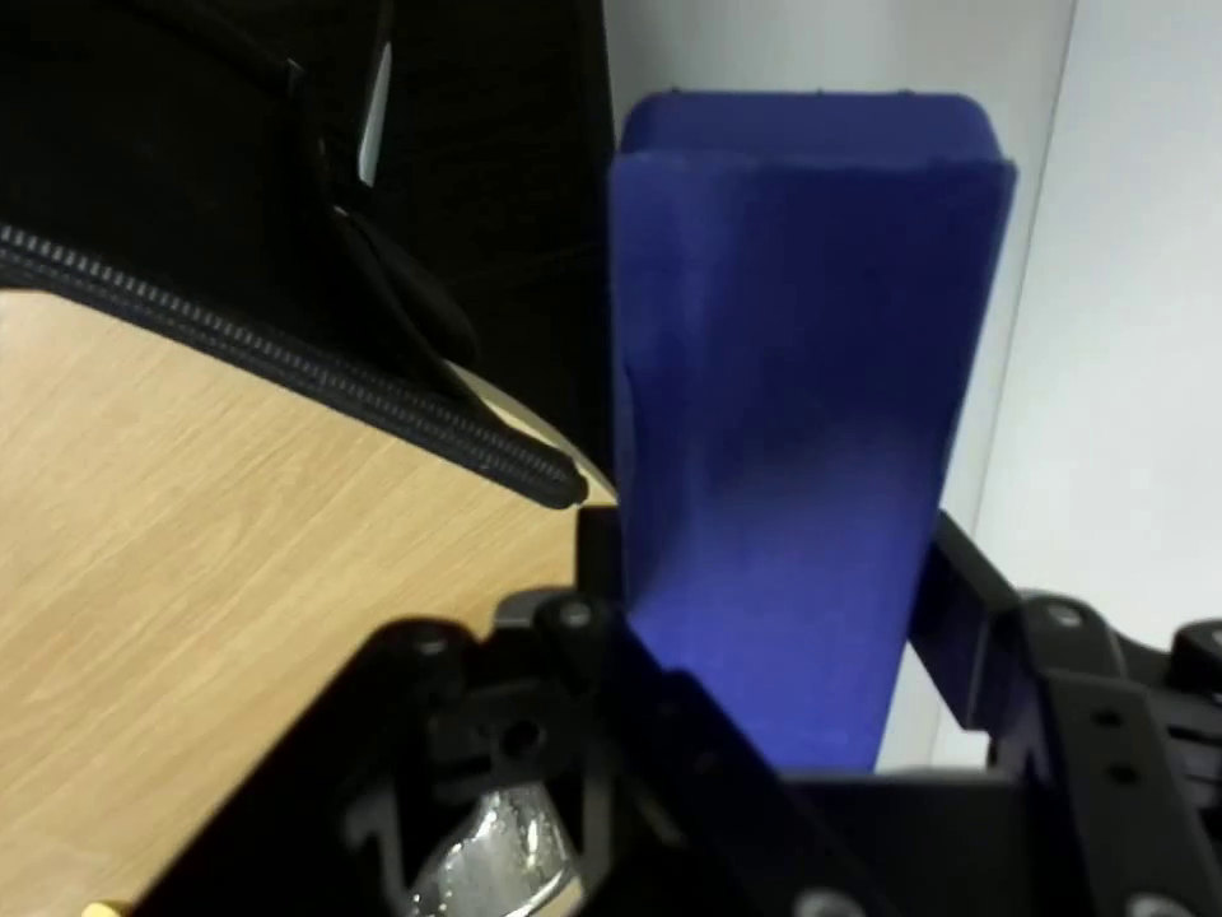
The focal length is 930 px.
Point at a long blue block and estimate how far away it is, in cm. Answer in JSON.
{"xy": [810, 208], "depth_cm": 12.2}
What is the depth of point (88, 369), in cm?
50.4
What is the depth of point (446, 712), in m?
0.11
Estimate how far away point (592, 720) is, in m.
0.10
